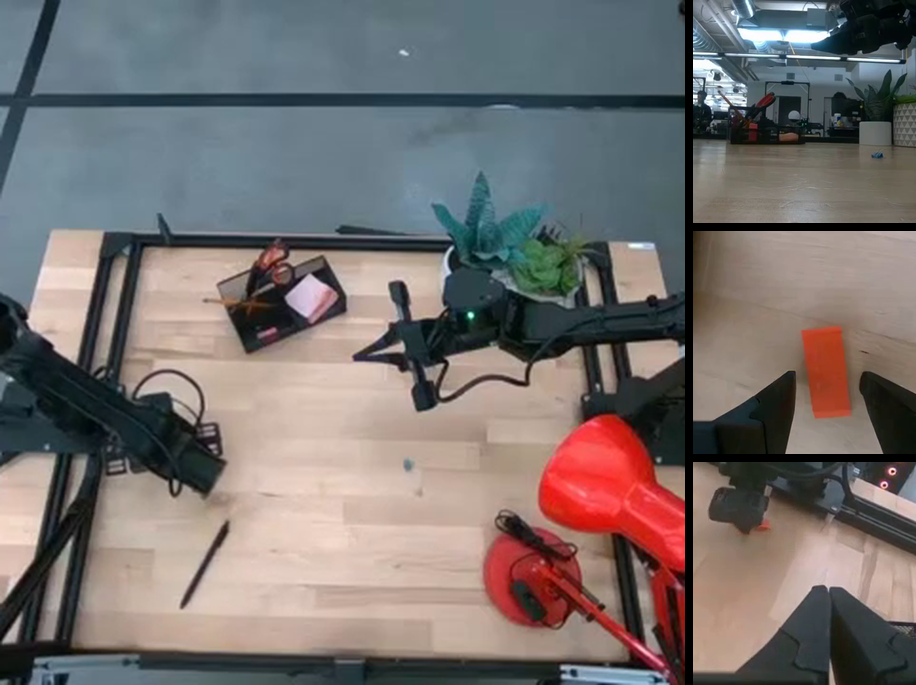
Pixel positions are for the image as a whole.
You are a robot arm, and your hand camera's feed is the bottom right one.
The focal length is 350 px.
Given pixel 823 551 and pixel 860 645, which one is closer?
pixel 860 645

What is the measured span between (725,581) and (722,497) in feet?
0.30

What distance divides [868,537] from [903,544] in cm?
6.0

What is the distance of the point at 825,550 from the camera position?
0.49m

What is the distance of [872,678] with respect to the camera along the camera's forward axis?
6.4cm

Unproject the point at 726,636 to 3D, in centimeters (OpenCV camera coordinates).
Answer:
(-7.5, 6.0, 33.8)

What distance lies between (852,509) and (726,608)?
0.30m

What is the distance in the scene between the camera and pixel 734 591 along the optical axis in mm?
383

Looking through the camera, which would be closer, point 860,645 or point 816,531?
point 860,645

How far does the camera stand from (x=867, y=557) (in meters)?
0.52

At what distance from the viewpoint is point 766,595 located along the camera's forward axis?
39.4 cm

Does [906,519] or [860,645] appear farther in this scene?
[906,519]

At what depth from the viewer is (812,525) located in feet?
1.73

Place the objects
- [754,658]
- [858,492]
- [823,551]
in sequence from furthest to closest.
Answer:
[858,492] → [823,551] → [754,658]

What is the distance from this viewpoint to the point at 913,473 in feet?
11.05

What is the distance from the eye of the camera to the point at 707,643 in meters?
0.33

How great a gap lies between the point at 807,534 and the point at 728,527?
11.5cm

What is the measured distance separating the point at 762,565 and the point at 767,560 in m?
0.01

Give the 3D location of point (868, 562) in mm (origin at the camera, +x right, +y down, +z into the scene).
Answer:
(92, -17, 509)

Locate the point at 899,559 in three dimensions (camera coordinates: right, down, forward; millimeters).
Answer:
(146, -23, 543)

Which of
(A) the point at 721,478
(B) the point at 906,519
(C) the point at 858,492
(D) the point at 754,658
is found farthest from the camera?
(C) the point at 858,492

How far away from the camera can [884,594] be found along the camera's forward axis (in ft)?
1.54

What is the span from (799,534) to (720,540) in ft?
0.39
